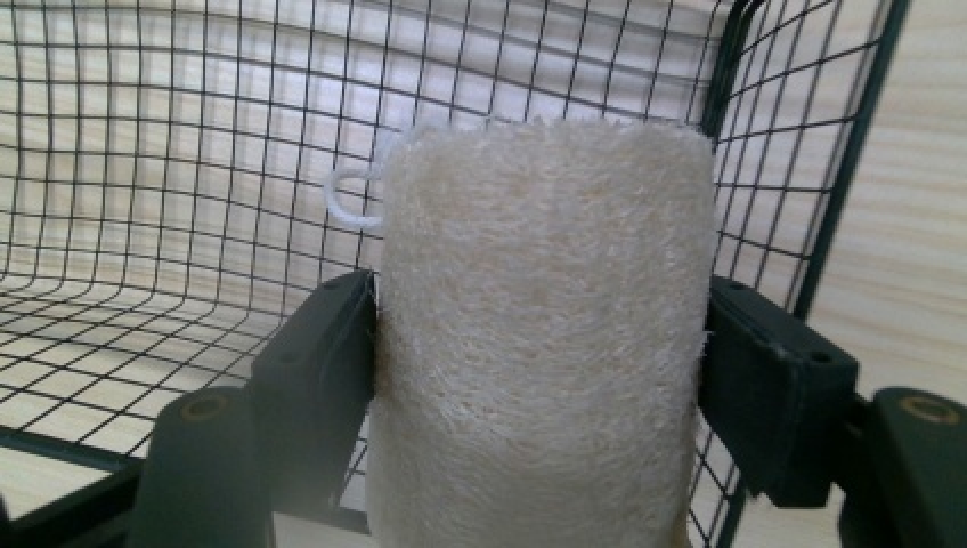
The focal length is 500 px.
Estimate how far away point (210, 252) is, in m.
0.187
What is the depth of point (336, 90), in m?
0.170
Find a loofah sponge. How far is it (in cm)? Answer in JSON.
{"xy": [548, 252], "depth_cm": 6.8}
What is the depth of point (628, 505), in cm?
7.5
